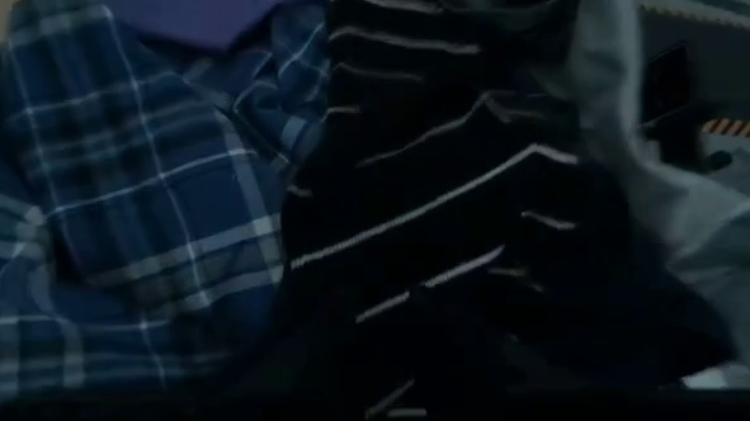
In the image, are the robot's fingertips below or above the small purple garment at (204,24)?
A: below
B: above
A
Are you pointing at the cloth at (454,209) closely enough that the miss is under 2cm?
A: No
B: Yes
A
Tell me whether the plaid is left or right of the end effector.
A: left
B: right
A
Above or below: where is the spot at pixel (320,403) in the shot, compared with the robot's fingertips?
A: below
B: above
A
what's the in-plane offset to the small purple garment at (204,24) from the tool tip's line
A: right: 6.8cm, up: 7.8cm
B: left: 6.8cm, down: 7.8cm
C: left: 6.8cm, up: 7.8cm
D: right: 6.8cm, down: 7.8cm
C
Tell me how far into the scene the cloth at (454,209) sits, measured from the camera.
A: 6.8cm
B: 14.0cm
B
